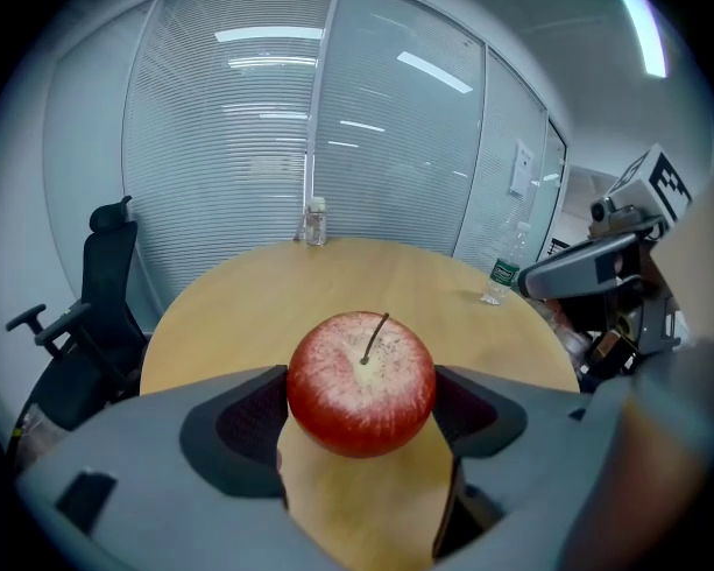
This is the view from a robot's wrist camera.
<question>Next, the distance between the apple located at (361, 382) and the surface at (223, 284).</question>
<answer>It's about 44.2 centimetres.</answer>
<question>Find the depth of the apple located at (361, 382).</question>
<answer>Roughly 5.7 centimetres.</answer>
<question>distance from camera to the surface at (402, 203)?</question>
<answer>That's 96.1 centimetres.</answer>
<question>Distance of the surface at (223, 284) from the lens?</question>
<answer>Around 36.1 centimetres.</answer>
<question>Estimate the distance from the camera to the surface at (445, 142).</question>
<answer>About 83.2 centimetres from the camera.</answer>
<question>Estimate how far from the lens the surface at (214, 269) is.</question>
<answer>The depth is 42.2 centimetres.</answer>
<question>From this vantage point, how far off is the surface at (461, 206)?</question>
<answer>Roughly 108.6 centimetres.</answer>
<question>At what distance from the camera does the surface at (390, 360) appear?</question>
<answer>Roughly 6.3 centimetres from the viewpoint.</answer>
